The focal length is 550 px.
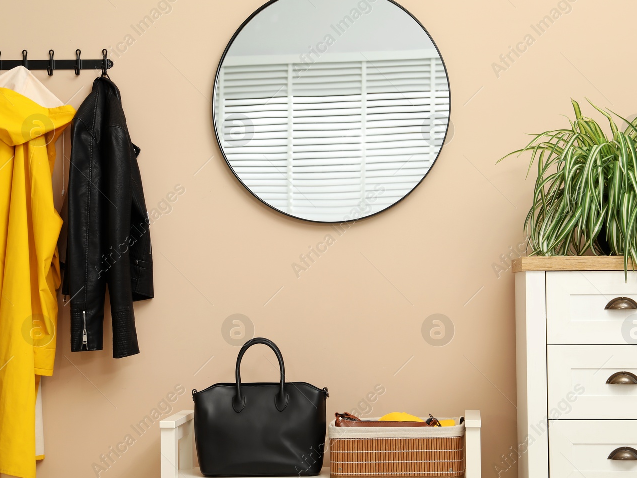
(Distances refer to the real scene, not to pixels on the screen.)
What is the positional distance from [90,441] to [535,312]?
146 cm

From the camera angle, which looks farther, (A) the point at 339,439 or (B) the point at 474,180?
(B) the point at 474,180

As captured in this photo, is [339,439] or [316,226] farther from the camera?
[316,226]

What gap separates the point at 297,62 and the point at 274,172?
378mm

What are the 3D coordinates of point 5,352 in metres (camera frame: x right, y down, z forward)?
(-0.96, 0.35, 1.73)

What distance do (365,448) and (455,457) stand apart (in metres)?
0.23

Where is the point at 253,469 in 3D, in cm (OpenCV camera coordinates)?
(-17, 61, 148)

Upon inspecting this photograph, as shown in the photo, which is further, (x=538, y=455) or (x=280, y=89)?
(x=280, y=89)

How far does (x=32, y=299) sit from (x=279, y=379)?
0.84m

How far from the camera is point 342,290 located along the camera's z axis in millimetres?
1816

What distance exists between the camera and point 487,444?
1.72m

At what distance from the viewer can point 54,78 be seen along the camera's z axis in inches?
76.6

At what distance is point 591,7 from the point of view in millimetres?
1768

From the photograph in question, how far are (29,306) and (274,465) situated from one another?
922mm

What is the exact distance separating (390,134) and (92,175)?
37.9 inches

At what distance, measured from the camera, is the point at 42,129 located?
180 centimetres

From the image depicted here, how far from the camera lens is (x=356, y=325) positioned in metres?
1.80

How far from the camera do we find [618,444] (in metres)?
1.36

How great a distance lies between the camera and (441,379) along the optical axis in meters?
1.76

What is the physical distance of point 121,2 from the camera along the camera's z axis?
1943 millimetres

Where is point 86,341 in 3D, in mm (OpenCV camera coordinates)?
(-712, 315, 1728)
